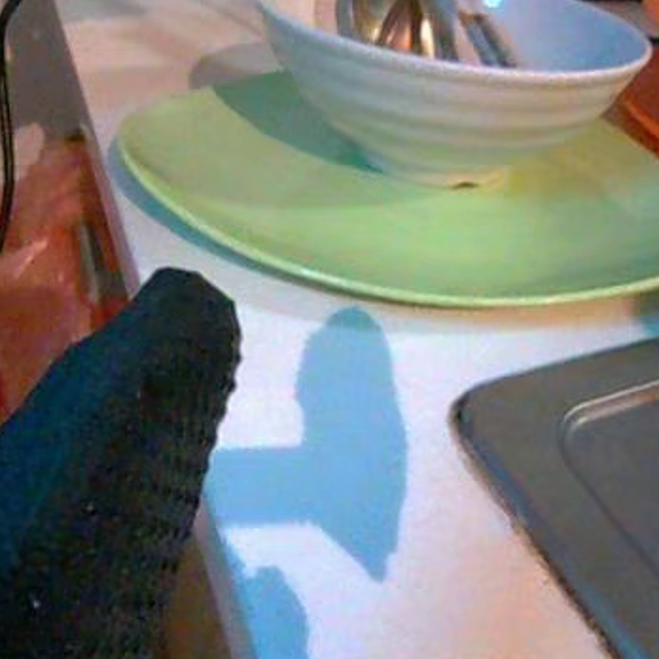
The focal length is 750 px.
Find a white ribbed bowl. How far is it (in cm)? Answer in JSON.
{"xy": [432, 122], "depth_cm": 25.5}
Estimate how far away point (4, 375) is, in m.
0.421
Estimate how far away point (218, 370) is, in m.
0.091
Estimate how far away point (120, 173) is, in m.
0.292
